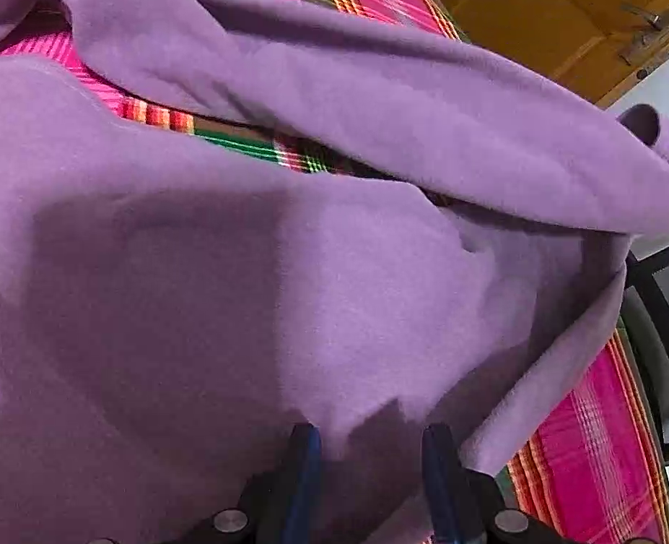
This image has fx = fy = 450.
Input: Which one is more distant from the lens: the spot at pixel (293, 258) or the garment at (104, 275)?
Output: The spot at pixel (293, 258).
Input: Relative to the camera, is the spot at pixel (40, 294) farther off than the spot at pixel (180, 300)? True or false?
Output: False.
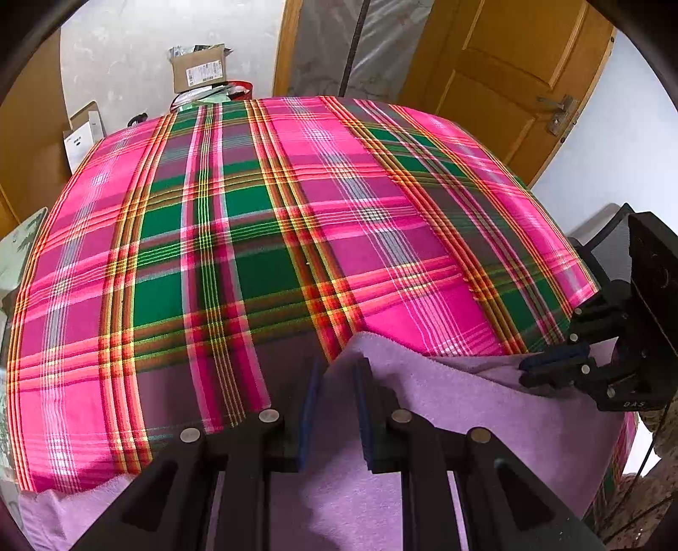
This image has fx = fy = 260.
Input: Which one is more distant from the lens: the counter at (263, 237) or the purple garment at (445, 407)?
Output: The counter.
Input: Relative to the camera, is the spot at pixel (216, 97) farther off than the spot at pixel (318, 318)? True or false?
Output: True.
